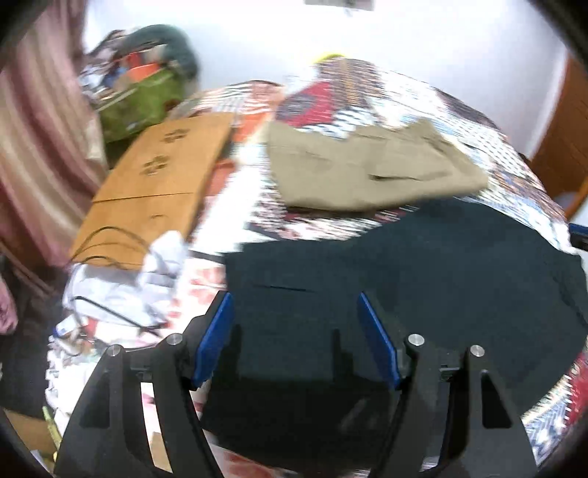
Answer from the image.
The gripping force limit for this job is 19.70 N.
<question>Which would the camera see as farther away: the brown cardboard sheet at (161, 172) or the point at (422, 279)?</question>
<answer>brown cardboard sheet</answer>
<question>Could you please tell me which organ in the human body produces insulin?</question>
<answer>The pancreas</answer>
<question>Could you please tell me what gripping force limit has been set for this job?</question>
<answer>19.70 N</answer>
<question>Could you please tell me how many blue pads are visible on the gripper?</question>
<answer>There are two blue pads on the gripper.</answer>
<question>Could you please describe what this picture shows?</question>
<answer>A two-fingered gripper is held over a bed with a patterned cover, on which lie a dark garment, a khaki garment and a flat brown panel.</answer>
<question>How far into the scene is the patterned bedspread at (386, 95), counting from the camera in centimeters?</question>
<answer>46.1</answer>
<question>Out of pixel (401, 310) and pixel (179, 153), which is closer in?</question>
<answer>pixel (401, 310)</answer>
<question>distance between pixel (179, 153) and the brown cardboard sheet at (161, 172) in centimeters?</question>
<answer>7.3</answer>
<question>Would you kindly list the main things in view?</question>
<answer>In view are a dark garment, a khaki garment, a flat brown panel, a patterned bed cover, a curtain, a thin dark cable and a black gripper.</answer>
